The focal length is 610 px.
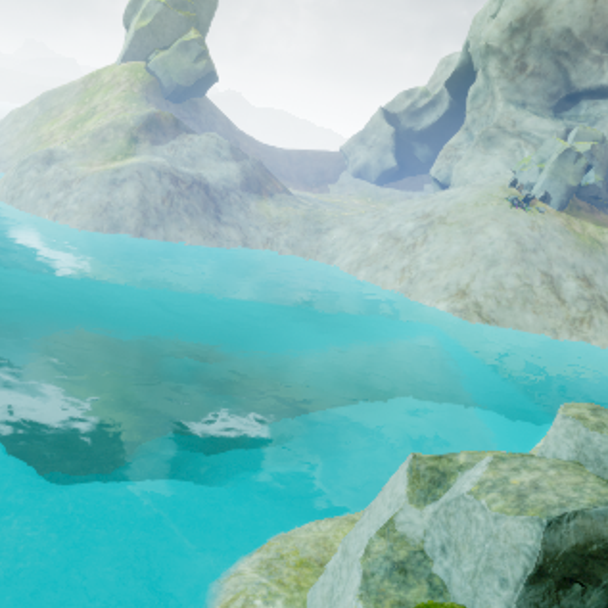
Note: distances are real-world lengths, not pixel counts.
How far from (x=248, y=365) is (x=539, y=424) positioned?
49.5 feet

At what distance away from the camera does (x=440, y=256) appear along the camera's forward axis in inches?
1599

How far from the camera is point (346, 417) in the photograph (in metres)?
24.2

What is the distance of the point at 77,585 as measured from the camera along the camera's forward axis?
10.9 m

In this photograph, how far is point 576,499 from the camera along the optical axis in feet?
24.3

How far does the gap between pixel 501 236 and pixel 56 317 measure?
27.8 metres

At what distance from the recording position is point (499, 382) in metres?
33.2

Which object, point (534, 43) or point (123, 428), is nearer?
point (123, 428)

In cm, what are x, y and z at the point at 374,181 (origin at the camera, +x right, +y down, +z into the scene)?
(741, -1322, 7002)

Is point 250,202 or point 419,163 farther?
point 419,163

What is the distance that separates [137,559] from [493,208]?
36.6 metres

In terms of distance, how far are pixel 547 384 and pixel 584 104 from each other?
28.9m

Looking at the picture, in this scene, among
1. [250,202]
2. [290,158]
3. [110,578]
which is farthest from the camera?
[290,158]

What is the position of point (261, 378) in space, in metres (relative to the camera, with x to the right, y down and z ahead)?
(-2.42, 4.17, 33.33)

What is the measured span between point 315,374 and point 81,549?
2164 cm

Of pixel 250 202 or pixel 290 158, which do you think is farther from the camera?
pixel 290 158

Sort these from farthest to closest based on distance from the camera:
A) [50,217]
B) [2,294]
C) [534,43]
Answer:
1. [534,43]
2. [50,217]
3. [2,294]

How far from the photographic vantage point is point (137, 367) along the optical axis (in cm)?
3255

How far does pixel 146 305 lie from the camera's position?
35927mm

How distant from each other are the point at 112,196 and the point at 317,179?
111 ft

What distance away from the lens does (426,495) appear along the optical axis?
874 centimetres

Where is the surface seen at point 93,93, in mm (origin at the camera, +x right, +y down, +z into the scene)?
(-22285, -21886, 64184)

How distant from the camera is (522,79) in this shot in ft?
174
